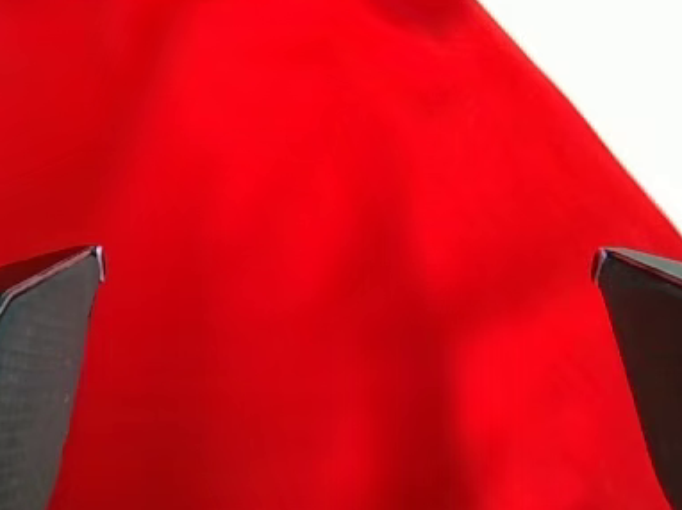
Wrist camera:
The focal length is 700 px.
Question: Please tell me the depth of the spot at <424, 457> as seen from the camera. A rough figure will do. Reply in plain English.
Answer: From the look of it, the spot at <424, 457> is 128 mm from the camera.

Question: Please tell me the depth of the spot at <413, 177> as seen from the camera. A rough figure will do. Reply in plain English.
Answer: From the look of it, the spot at <413, 177> is 165 mm from the camera.

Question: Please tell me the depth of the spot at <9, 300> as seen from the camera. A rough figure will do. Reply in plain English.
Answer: From the look of it, the spot at <9, 300> is 71 mm from the camera.

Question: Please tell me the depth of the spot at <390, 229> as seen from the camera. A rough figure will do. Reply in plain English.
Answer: From the look of it, the spot at <390, 229> is 156 mm from the camera.

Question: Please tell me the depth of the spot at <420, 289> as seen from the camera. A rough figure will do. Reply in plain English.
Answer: From the look of it, the spot at <420, 289> is 148 mm from the camera.

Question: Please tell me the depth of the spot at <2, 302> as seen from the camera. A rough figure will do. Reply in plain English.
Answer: From the look of it, the spot at <2, 302> is 70 mm from the camera.

